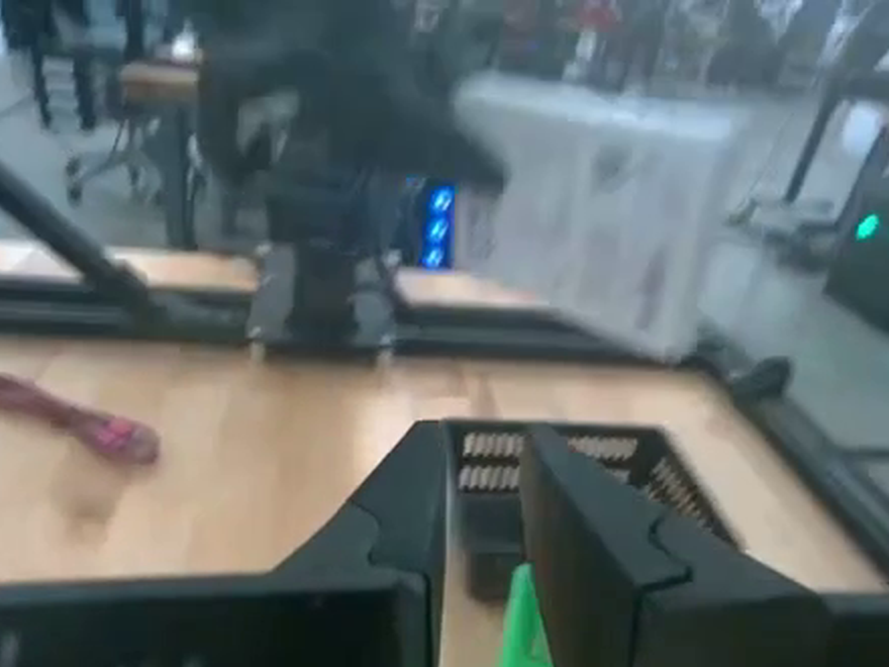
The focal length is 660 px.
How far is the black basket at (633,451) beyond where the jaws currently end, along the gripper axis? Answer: 11.6in
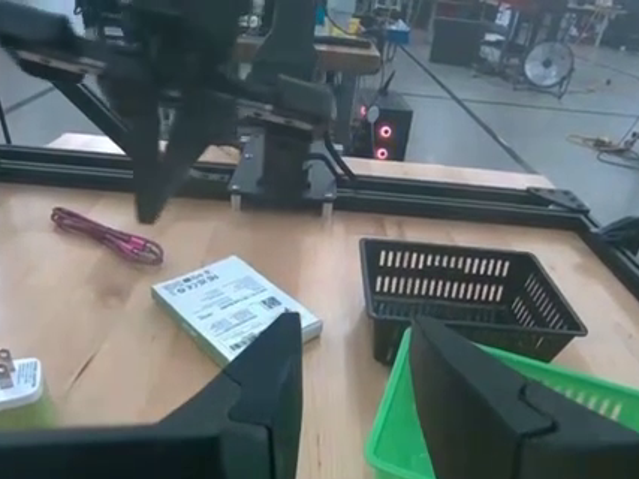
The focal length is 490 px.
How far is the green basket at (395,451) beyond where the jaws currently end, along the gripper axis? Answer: 5.1in
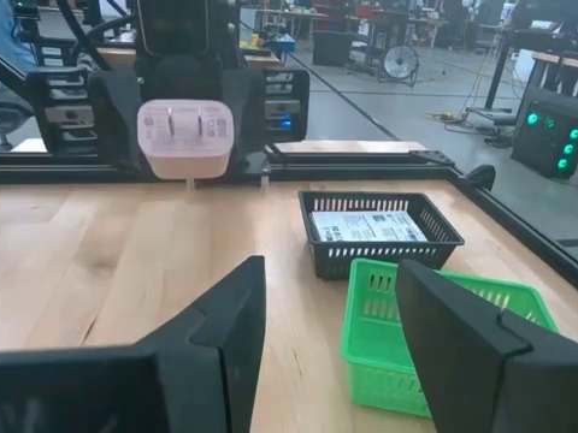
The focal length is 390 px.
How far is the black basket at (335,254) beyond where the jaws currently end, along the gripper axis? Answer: 9.5in
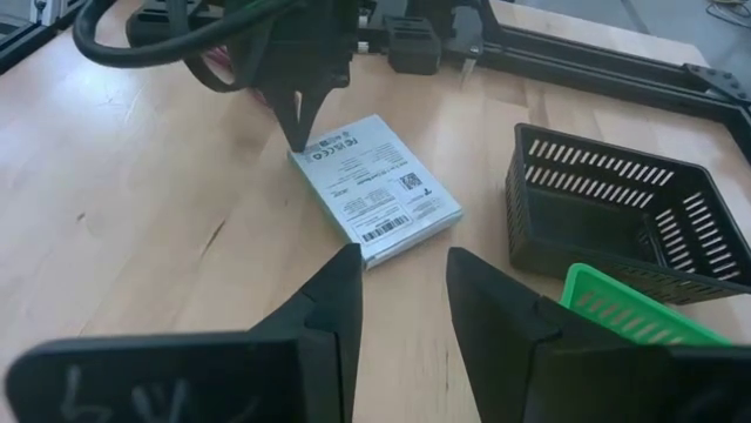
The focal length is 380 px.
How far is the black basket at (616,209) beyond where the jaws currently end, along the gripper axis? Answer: 8.2in
